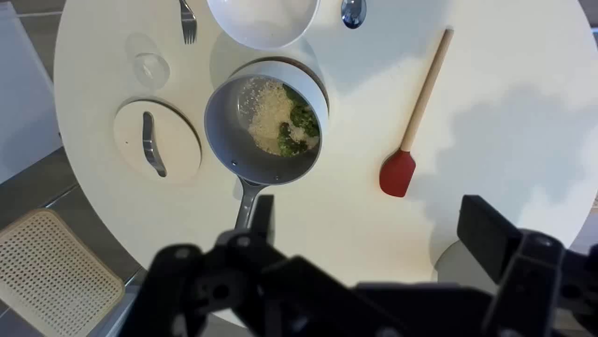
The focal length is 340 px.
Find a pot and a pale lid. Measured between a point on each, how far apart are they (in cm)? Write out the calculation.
Pot: pixel (305, 86), depth ≈ 52.9 cm
Pale lid: pixel (180, 144), depth ≈ 72.8 cm
Difference in the image plane ≈ 27.4 cm
Depth difference = 72.8 - 52.9 = 19.9 cm
Distance = sqrt(difference in the image plane^2 + depth difference^2) = sqrt(27.4^2 + 19.9^2) = 33.9 cm
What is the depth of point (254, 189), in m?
0.62
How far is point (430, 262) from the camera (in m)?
0.78
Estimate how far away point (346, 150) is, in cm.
67.3
